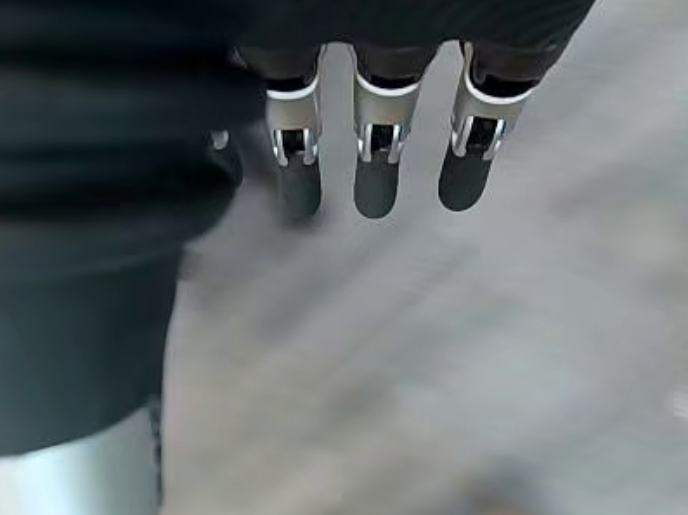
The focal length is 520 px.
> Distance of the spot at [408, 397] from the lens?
72.0 cm
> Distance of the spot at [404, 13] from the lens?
7.6 cm
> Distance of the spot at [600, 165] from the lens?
63.7 cm
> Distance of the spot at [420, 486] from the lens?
70.1 cm
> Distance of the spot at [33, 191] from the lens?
6.3 cm
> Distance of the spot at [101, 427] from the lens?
8.6 cm
